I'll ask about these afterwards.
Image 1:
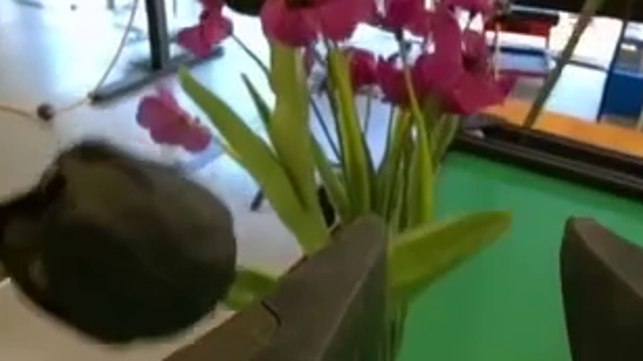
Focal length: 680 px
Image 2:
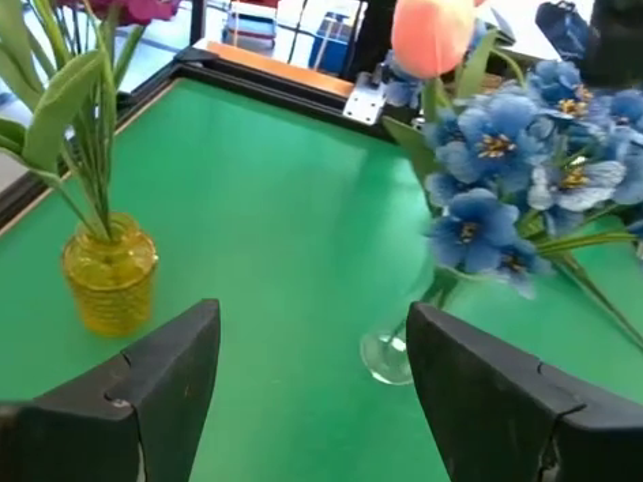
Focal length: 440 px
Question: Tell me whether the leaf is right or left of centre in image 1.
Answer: Right

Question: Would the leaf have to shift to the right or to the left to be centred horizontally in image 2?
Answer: Right

